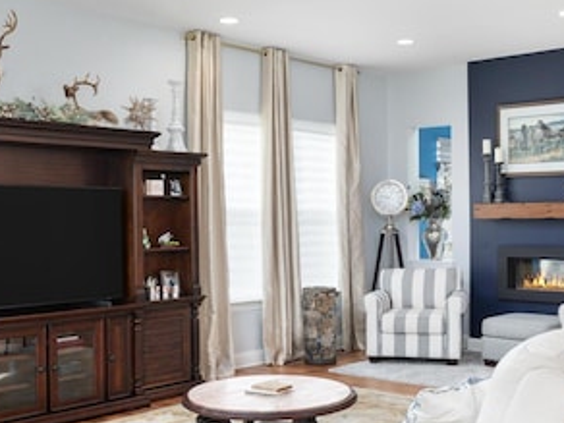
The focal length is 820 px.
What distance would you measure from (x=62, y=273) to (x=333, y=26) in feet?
9.28

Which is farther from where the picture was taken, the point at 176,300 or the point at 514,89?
the point at 514,89

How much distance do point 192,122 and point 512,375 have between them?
4.78 metres

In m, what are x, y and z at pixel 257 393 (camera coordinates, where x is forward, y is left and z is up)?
(3.97, 0.12, -0.89)

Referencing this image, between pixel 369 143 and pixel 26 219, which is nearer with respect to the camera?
pixel 26 219

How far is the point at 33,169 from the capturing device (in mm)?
5661

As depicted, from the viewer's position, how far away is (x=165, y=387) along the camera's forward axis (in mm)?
5956

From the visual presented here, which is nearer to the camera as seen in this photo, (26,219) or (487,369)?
(26,219)

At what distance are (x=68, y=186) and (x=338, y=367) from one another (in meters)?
2.86

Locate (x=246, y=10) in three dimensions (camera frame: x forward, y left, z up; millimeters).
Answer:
(6006, 257, 1464)

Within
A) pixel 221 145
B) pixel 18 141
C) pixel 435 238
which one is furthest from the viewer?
pixel 435 238

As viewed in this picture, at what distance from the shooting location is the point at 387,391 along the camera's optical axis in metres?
6.10

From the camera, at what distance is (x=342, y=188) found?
26.5 ft

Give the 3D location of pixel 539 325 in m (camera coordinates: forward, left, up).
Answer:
(6.76, -2.16, -0.96)

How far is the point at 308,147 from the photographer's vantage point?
7.91 meters

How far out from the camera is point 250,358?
7.19 m

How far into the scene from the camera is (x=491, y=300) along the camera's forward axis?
7890mm

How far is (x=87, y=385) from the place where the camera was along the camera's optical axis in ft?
17.9

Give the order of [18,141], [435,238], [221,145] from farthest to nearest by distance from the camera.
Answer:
[435,238], [221,145], [18,141]

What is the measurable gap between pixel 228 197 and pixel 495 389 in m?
4.99

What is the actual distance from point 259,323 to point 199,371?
1.05 m

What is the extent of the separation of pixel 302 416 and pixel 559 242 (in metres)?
4.63

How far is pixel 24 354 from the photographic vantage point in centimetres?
513
